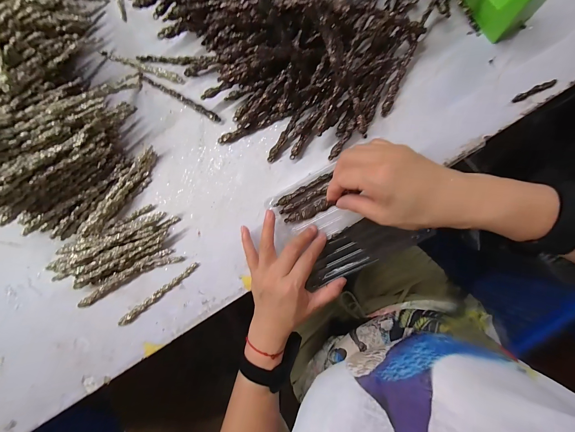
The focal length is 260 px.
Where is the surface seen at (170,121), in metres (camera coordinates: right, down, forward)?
(-0.179, -0.145, 0.392)

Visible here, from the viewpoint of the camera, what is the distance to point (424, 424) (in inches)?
7.23

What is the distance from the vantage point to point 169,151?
39.5 cm

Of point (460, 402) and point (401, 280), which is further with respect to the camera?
point (401, 280)

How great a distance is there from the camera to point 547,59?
321 mm

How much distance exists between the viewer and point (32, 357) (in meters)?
0.415

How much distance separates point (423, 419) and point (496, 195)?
0.617ft

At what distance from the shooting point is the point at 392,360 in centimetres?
22.7

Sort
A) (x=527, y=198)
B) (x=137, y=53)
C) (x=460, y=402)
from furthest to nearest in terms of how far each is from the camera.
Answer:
(x=137, y=53)
(x=527, y=198)
(x=460, y=402)

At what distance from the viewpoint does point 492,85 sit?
333mm

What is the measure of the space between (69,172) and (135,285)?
0.185 m

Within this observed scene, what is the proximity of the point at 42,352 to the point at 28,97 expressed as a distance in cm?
38.7

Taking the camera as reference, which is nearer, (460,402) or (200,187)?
(460,402)

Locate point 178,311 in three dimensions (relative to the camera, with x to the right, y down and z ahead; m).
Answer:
(-0.164, 0.144, 0.385)

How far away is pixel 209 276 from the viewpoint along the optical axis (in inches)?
14.87

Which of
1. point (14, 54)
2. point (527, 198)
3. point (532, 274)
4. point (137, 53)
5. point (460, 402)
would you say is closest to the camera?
point (460, 402)

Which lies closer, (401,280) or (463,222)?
(463,222)

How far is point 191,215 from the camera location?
38.8cm

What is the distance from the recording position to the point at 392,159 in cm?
23.3

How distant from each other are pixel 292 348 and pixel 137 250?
0.891 ft

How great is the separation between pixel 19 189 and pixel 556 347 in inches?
63.69

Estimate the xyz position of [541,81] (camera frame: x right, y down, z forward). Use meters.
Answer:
(0.317, -0.167, 0.320)

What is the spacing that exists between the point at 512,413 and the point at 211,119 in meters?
0.434
